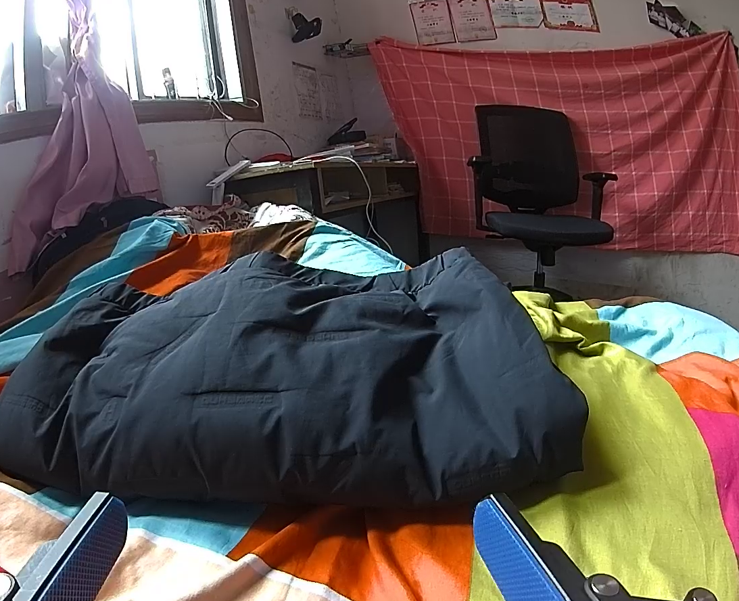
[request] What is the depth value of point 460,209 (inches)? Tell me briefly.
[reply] I'd estimate 77.3 inches.
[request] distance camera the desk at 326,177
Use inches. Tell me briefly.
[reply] Somewhere near 46.9 inches.
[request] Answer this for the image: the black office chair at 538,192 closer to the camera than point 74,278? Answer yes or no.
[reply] no
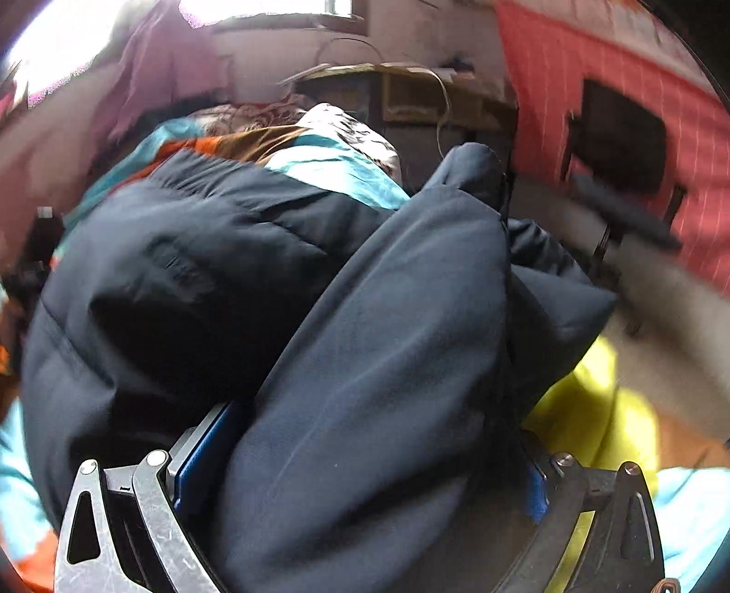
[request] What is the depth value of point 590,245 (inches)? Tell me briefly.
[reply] I'd estimate 42.6 inches.
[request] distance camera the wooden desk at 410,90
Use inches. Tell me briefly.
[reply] Somewhere near 23.8 inches.
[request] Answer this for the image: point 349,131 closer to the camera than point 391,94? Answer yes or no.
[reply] yes
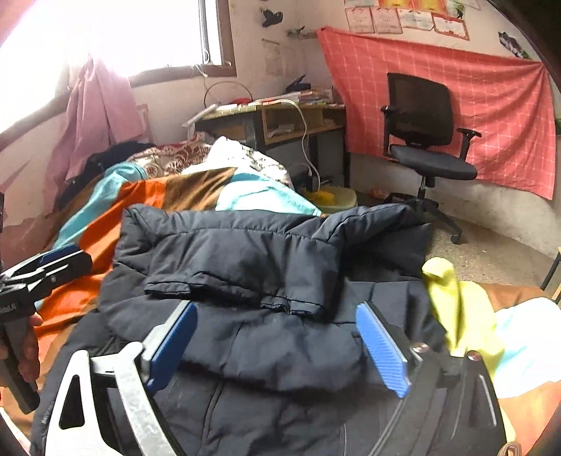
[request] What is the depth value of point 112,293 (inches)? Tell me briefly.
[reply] I'd estimate 9.8 inches.
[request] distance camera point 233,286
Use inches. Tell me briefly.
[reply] Somewhere near 8.1 inches.
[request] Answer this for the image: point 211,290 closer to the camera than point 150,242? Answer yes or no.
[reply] yes
